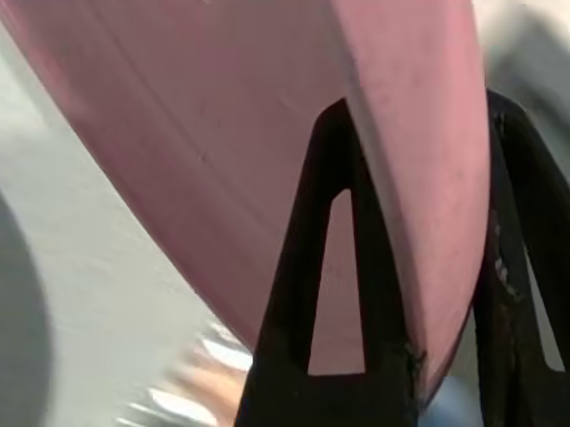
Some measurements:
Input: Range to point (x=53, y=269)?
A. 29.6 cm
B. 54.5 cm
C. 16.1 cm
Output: A.
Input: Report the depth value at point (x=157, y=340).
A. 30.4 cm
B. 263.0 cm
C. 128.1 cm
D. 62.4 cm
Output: A.
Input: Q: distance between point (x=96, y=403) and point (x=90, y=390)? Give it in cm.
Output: 0.5 cm.
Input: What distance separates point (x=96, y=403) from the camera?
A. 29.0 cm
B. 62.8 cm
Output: A.
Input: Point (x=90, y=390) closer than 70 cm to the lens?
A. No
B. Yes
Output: B.
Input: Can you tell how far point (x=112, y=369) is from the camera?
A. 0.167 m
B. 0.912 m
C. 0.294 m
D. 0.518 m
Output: C.
